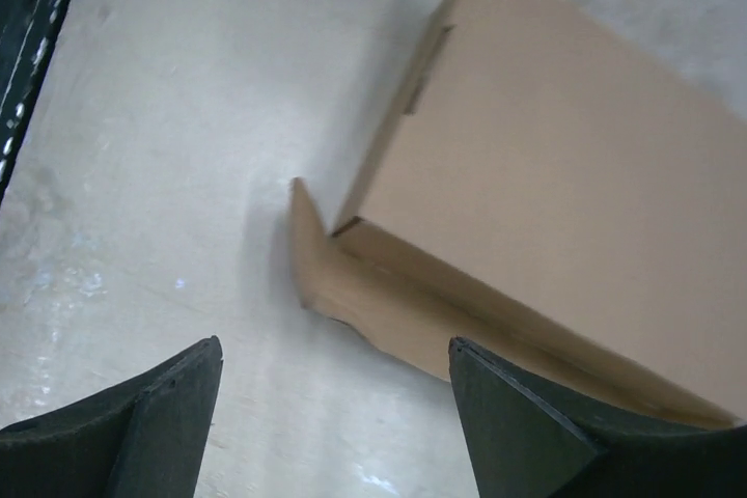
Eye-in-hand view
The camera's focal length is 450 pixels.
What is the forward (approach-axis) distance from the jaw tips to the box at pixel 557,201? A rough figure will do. 10 cm
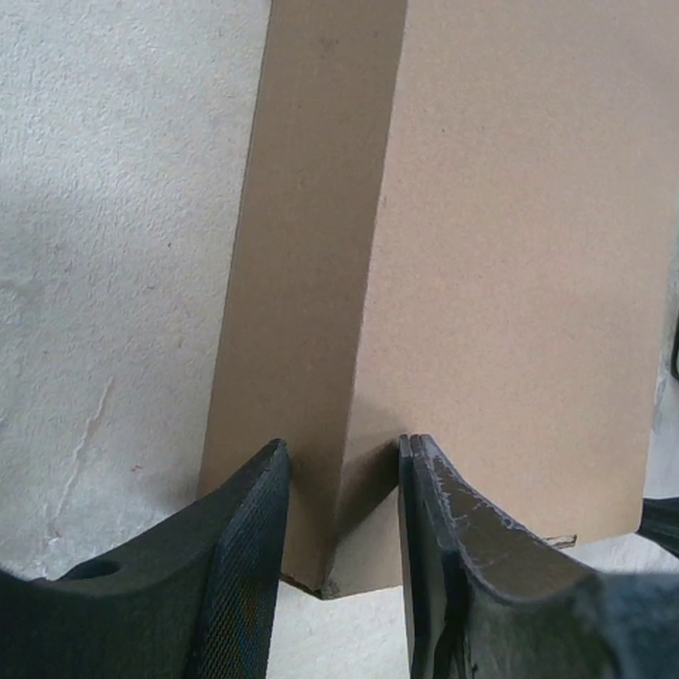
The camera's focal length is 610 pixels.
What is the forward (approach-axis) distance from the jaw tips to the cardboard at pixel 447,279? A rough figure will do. 4 cm
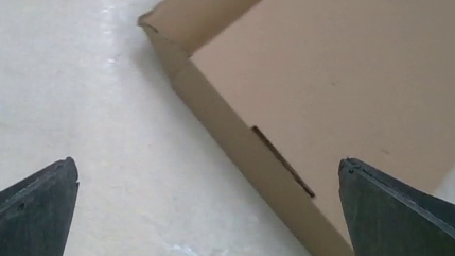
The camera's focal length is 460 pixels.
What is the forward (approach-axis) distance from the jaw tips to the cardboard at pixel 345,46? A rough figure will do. 16 cm
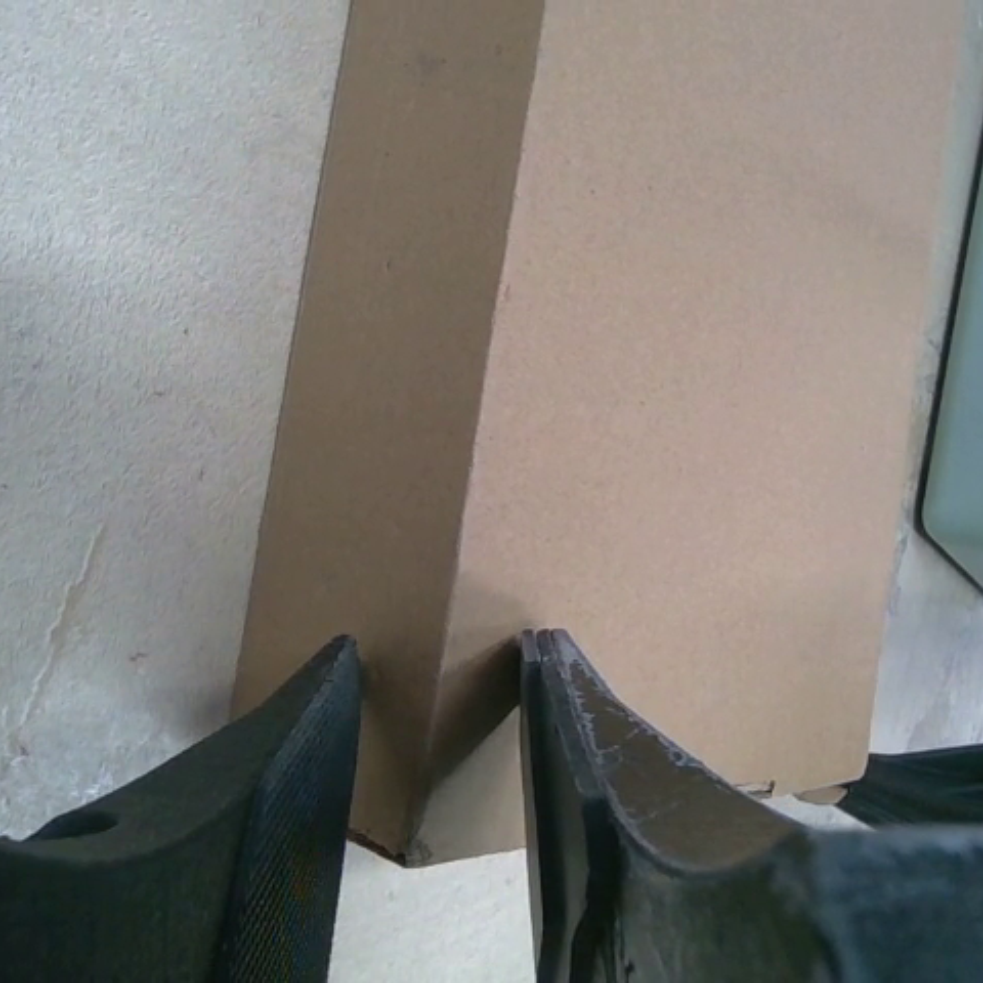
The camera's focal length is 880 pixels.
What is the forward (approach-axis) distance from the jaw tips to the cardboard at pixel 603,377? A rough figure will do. 4 cm
